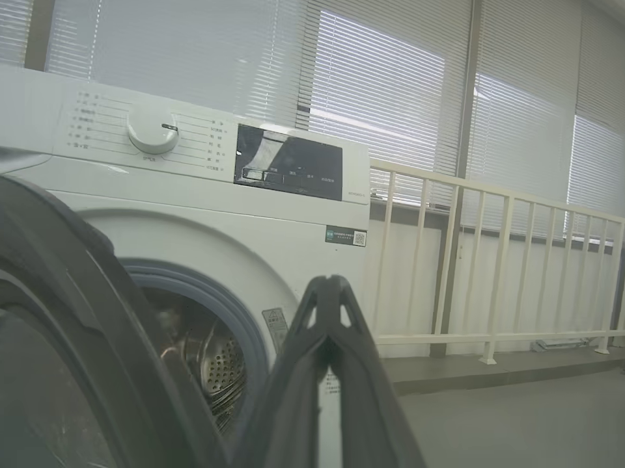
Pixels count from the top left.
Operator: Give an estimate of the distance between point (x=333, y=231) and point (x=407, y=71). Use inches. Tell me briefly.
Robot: Close to 53.0in.
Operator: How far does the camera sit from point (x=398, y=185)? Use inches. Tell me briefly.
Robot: Roughly 58.8in from the viewpoint.
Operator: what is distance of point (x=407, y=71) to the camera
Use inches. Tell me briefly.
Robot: Point (x=407, y=71) sits about 58.5in away.
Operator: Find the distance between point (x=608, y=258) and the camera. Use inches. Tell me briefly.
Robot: Roughly 73.6in from the viewpoint.
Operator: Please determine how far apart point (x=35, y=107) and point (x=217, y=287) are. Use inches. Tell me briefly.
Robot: My estimate is 10.8in.
